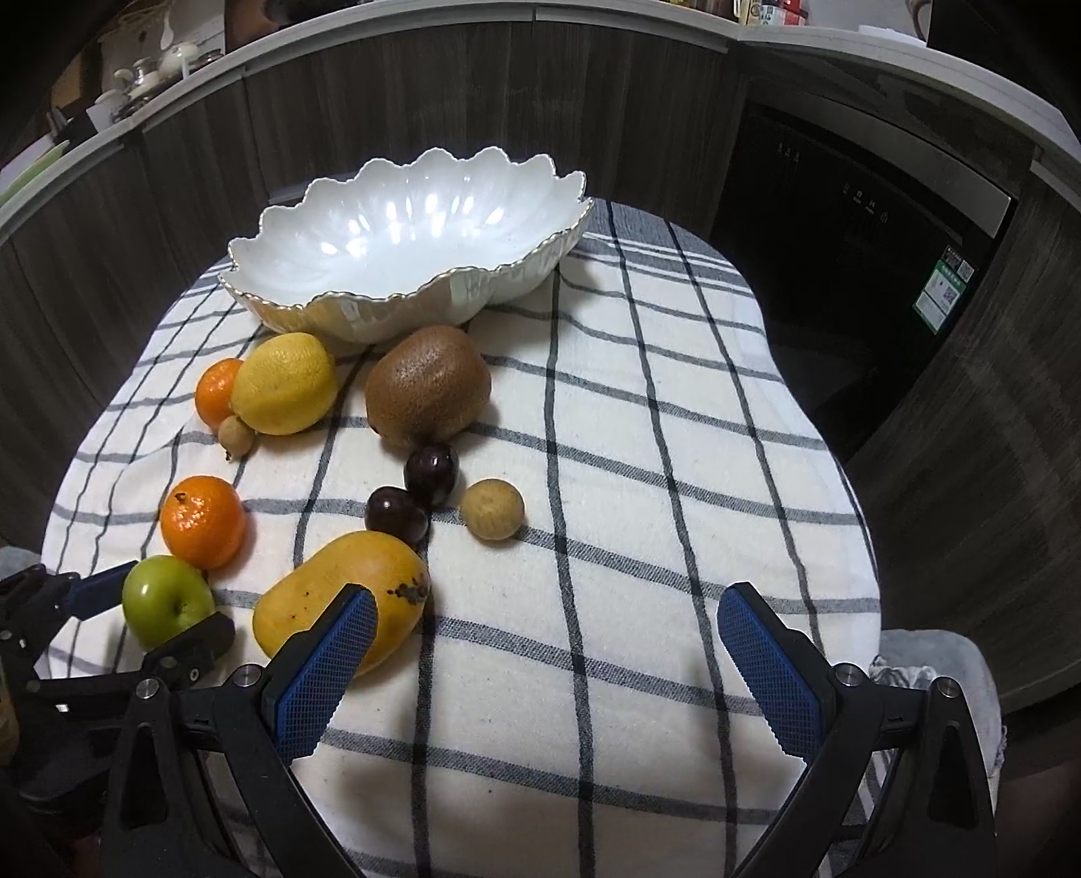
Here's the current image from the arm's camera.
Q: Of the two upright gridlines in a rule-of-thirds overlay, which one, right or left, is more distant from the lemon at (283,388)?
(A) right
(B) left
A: A
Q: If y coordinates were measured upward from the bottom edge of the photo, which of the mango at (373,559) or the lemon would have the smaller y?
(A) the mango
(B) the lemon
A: A
